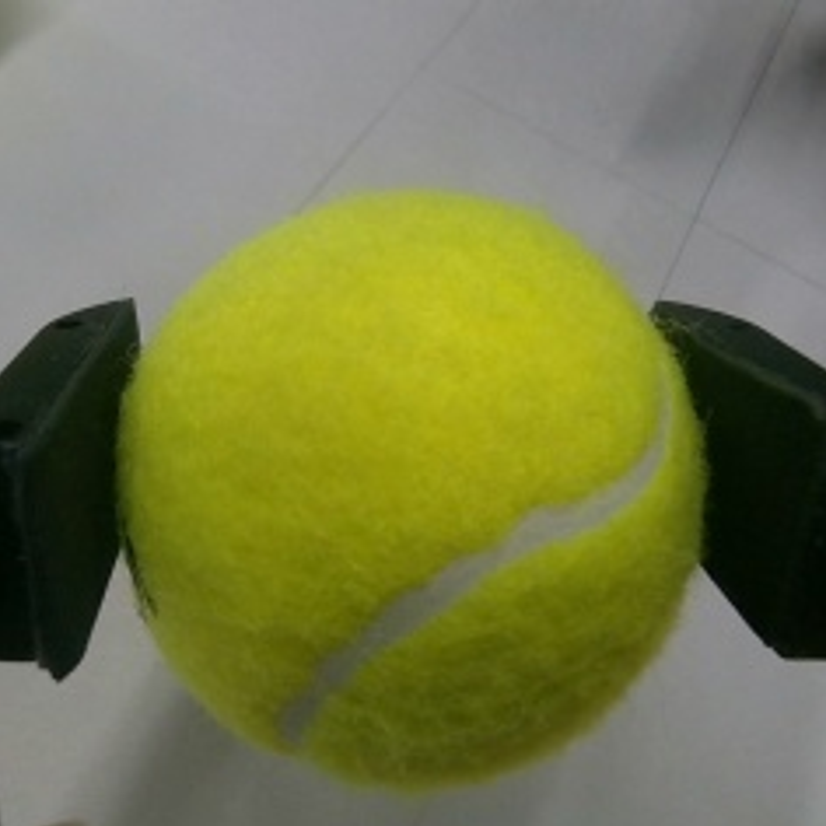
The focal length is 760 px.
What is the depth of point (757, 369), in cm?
8.5
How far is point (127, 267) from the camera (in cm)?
18.2
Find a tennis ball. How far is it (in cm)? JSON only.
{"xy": [411, 463], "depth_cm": 5.6}
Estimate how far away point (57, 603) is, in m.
0.079
